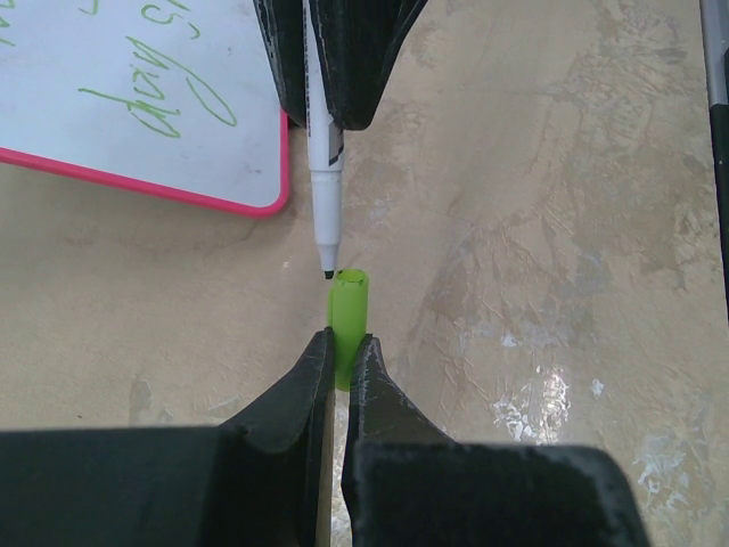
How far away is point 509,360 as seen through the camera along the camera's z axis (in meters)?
0.26

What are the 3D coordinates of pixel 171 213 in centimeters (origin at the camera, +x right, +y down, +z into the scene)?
(-15.2, -4.8, 33.5)

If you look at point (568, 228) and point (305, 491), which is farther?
point (568, 228)

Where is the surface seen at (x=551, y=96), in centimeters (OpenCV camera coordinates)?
(14.9, -15.0, 36.5)

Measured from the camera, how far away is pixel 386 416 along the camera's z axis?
84 mm

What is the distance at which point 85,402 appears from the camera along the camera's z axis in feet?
0.88

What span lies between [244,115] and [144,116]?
0.07 meters

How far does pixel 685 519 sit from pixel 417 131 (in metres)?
0.30

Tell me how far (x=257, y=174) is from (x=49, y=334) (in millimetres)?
174

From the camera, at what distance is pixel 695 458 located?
227mm

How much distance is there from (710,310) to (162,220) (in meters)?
0.37

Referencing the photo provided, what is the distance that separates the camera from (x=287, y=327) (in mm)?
281

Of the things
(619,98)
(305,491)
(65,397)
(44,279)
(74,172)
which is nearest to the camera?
(305,491)

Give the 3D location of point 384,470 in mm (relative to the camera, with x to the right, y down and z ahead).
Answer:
(1, 15, 35)

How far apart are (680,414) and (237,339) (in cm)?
25.8

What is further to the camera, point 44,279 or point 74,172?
point 44,279

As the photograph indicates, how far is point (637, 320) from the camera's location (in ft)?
0.87

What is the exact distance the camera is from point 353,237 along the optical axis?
311 millimetres

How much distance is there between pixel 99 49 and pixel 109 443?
33.2 cm

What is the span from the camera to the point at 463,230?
1.006ft

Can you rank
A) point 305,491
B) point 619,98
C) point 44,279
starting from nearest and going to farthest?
point 305,491
point 44,279
point 619,98

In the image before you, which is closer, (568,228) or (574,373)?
(574,373)

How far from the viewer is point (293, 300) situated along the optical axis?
11.43 inches
